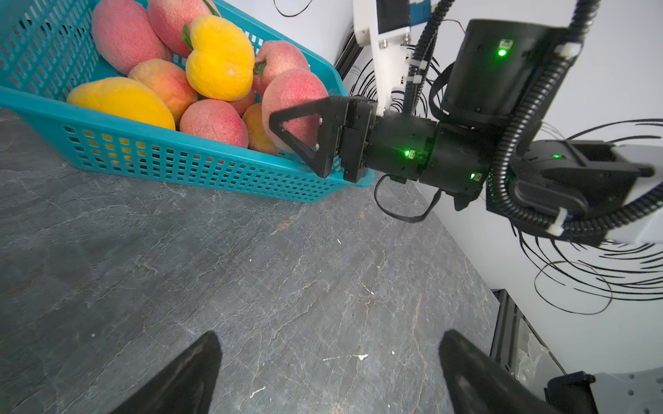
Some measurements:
Where does the pink peach at (x=127, y=42) sit, left or right, with respect to the gripper?
A. left B. right
Answer: A
How far away from the fingertips is the pink-red peach at (x=295, y=88)?
A. 216mm B. 102mm
Answer: A
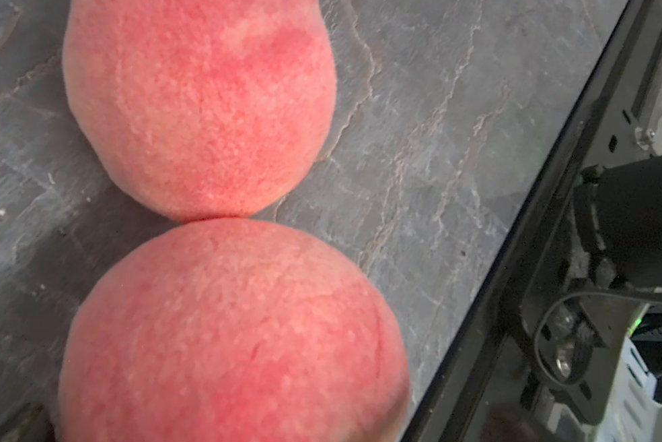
How far away from the fingertips is the pink-red peach at (x=236, y=371)?
A. 33mm B. 49mm C. 22mm
Answer: C
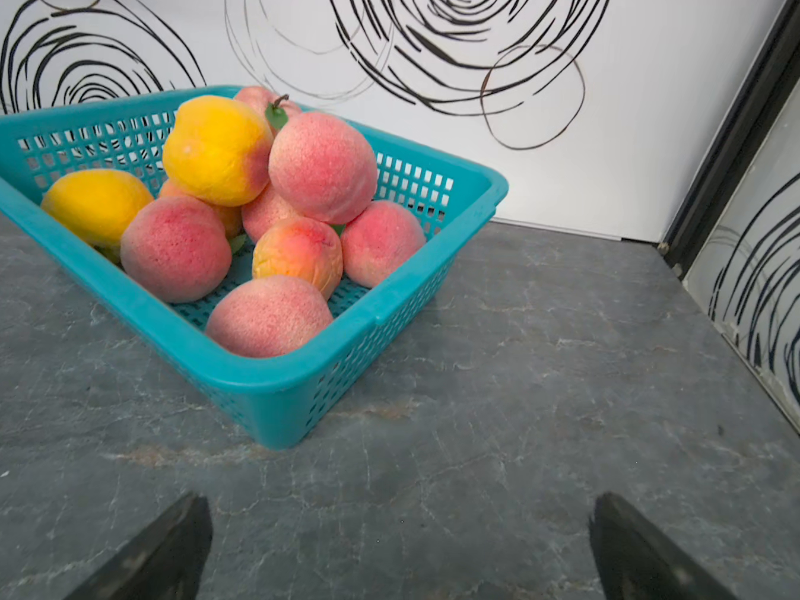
How far away from the fingertips is the turquoise basket at (x=15, y=152)?
A. 728mm B. 391mm C. 210mm D. 1356mm
Answer: B
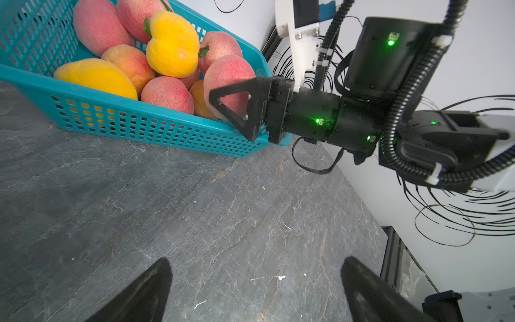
How far away from the fingertips is the turquoise basket at (x=140, y=123)?
A. 215mm B. 77mm C. 128mm D. 359mm
Answer: A
